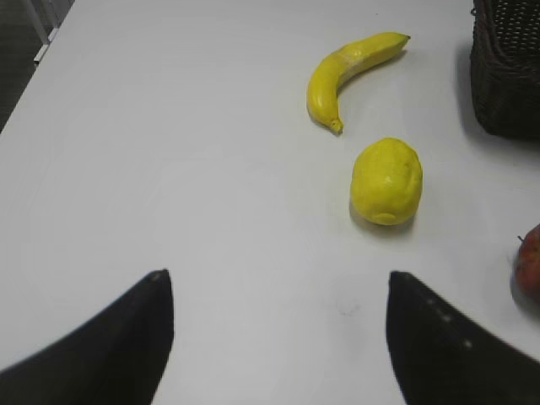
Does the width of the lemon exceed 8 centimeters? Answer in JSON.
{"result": false}
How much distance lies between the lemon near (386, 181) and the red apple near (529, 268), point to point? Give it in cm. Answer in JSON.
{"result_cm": 11.6}
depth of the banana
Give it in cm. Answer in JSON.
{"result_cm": 47.7}
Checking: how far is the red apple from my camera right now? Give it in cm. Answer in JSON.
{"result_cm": 30.0}
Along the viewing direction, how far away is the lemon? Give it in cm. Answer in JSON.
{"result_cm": 33.3}
